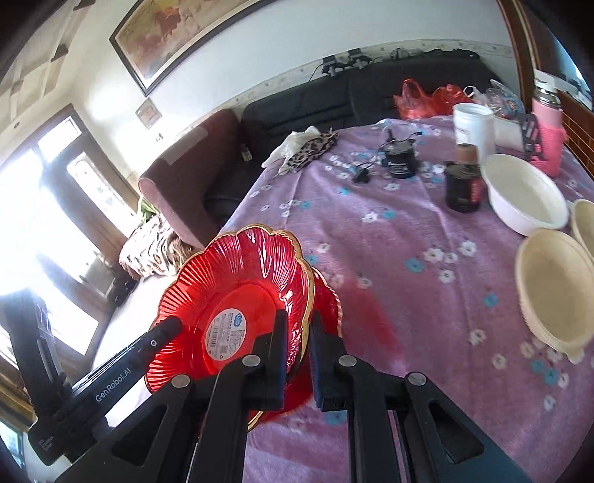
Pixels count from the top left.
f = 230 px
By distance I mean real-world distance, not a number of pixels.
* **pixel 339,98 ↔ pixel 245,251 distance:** 1393 millimetres
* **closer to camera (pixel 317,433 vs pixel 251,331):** pixel 251,331
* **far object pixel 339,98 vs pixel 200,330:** pixel 339,98
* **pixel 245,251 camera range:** 176 millimetres
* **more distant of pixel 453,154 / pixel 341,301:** pixel 453,154
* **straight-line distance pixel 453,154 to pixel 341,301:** 377 millimetres
